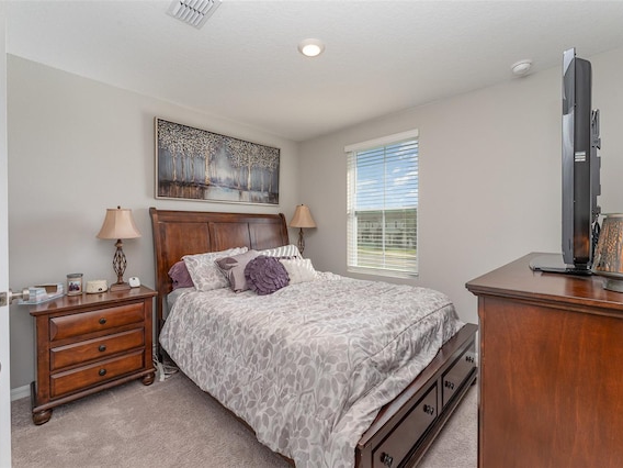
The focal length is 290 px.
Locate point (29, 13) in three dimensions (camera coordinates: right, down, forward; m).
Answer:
(-1.70, -1.33, 1.74)

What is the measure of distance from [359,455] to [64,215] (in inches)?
109

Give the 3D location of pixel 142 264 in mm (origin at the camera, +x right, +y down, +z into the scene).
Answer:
(-1665, 294, 2846)

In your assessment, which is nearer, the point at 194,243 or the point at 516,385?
the point at 516,385

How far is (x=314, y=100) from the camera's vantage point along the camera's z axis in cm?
295

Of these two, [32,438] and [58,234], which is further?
[58,234]

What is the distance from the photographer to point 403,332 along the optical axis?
1.70 m

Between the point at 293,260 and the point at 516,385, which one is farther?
the point at 293,260

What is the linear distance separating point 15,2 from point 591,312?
2.94 meters

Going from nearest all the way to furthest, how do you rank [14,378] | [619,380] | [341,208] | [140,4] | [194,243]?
1. [619,380]
2. [140,4]
3. [14,378]
4. [194,243]
5. [341,208]

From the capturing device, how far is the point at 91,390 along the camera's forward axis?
208 cm

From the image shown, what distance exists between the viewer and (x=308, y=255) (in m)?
4.33

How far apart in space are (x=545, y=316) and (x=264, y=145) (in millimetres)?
3650

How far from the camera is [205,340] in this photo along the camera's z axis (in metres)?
2.11

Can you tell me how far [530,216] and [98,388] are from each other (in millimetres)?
3680

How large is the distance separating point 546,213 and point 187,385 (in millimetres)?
3295

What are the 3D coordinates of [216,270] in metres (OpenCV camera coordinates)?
(-0.90, 0.34, 2.73)

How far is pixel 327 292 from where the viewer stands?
8.05 feet

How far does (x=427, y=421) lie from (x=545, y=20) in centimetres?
254

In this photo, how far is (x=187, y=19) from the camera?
5.91 feet

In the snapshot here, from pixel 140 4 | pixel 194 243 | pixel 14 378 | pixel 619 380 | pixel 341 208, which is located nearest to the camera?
pixel 619 380

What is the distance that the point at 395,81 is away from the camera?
2.59m

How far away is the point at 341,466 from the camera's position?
1183mm
